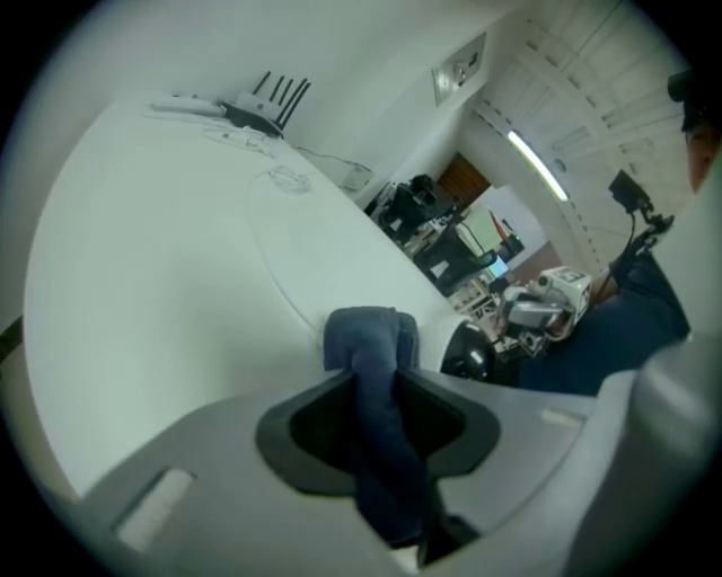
| depth excess of the point at (401, 204) over the point at (390, 355) | 60.0 inches |
| depth excess of the point at (419, 238) over the cloth seen at (369, 345) | 67.4 inches |
| depth excess of the point at (472, 232) over the point at (258, 349) | 38.0 inches |
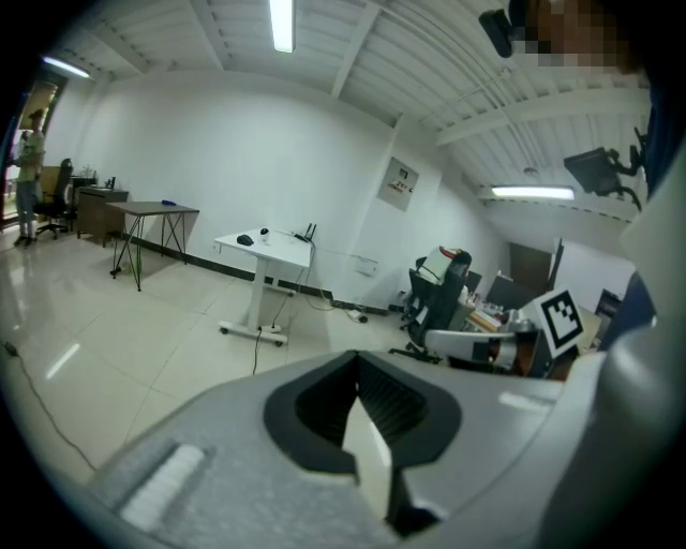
| depth excess of the point at (243, 264) over the point at (240, 352) | 34.5 inches |
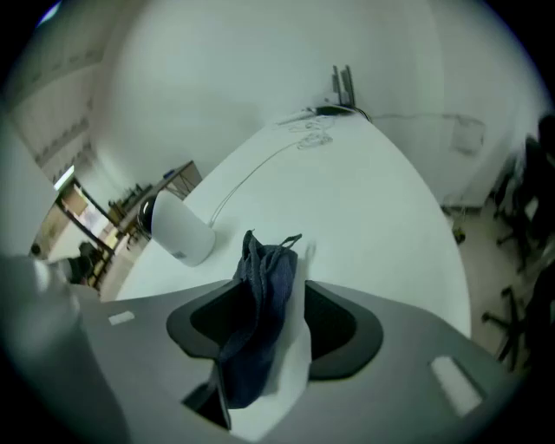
| depth excess of the point at (274, 151) over the point at (295, 199) | 5.1 inches |
